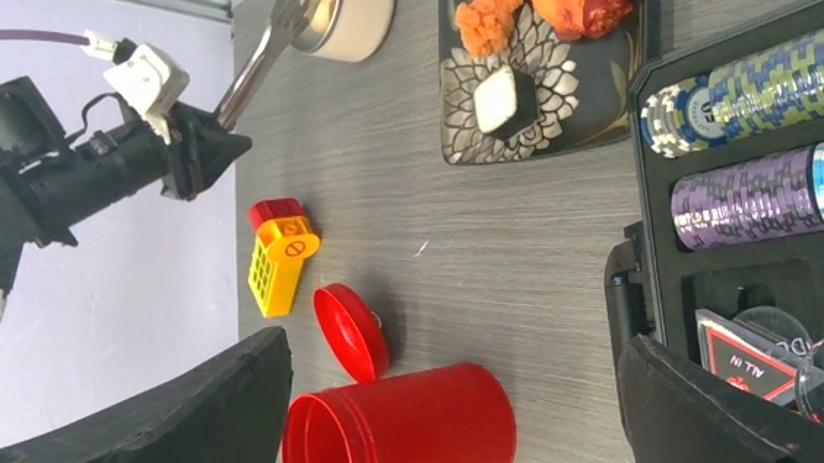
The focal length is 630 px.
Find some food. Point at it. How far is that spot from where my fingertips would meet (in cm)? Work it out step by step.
Where the fingertips would meet: pixel (452, 347), depth: about 14.9 cm
Food: pixel (506, 95), depth: about 45.6 cm
Ahead = object depth - fingertip depth = 45.6 - 14.9 = 30.7 cm
Right of the fingertips: about 3.2 cm
Down from the fingertips: about -14.4 cm
Straight-line distance = sqrt(ahead^2 + right^2 + down^2) = sqrt(30.7^2 + 3.2^2 + (-14.4)^2) = 34.1 cm
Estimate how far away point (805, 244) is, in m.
0.29
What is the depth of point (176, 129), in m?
0.55
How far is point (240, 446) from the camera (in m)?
0.12
